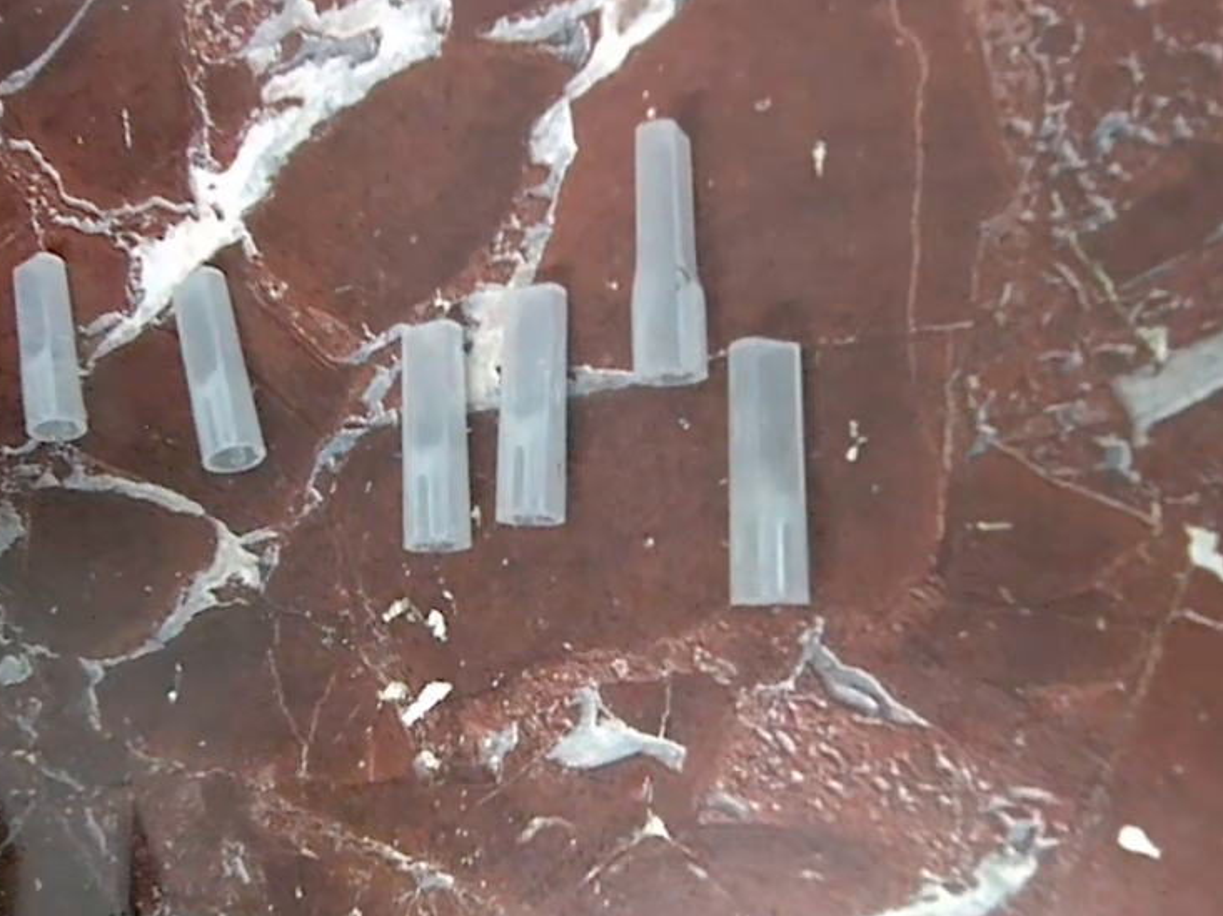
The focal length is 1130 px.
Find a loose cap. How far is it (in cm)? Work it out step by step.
Location: (432, 439)
Edge pixels: (430, 321), (437, 551)
Span in the image = √((437 − 430)² + (551 − 321)²) = 230 px
True span ≈ 4.2 cm
Distance = focal length × true span ÷ span in the image = 1130 × 4.2 ÷ 230 = 20.6 cm
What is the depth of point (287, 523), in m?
0.236
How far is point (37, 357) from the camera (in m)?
0.256
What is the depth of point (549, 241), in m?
0.210
